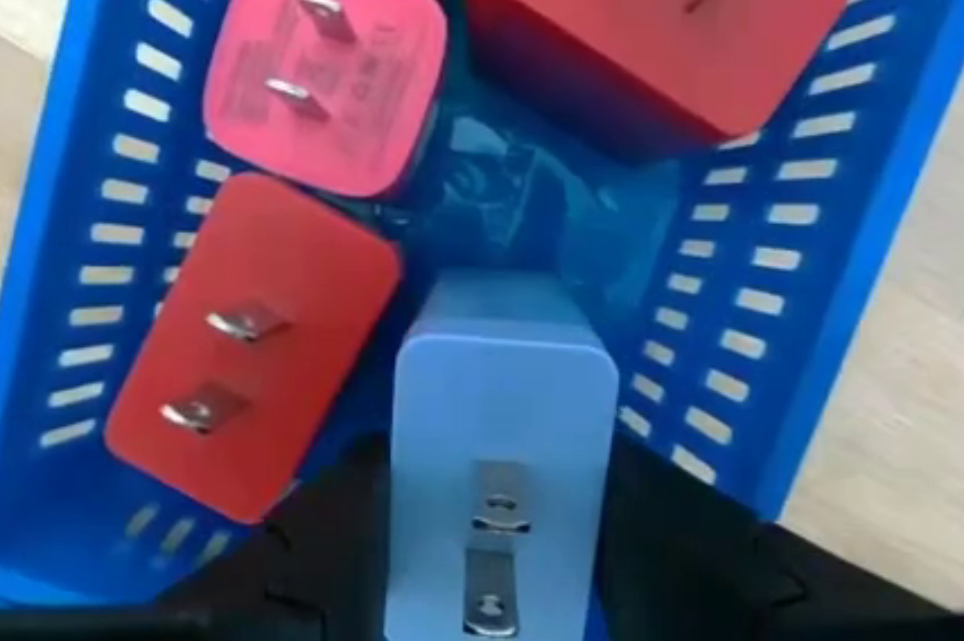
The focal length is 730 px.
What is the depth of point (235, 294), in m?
0.100
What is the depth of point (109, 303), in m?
0.118
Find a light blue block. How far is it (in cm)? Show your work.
Position in the image: (506, 378)
Edges: (392, 456), (603, 477)
Size in the image = sqrt((603 - 392)^2 + (477 - 456)^2) = 212 px
Actual size ≈ 2.6 cm
Depth = focal length * actual size / size in the image = 730 * 2.6 / 212 = 9.0 cm
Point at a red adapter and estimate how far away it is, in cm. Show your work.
Position in the image: (285, 285)
Edges: (174, 486), (325, 205)
Size in the image = sqrt((325 - 174)^2 + (486 - 205)^2) = 319 px
Actual size ≈ 4.6 cm
Depth = focal length * actual size / size in the image = 730 * 4.6 / 319 = 10.5 cm
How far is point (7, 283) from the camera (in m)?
0.101
